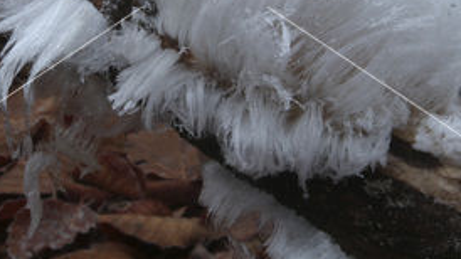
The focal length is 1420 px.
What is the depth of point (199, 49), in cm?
44.1
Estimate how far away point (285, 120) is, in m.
0.43
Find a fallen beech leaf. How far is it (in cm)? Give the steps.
Pixel: (157, 229)
Endpoints: (98, 221), (207, 236)
Apparent size = √((207 − 98)² + (236 − 221)²) = 110 px
Physical size ≈ 5.1 cm
Distance from the camera = focal length × physical size ÷ apparent size = 1420 × 5.1 ÷ 110 = 65.8 cm
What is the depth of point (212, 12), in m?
0.43
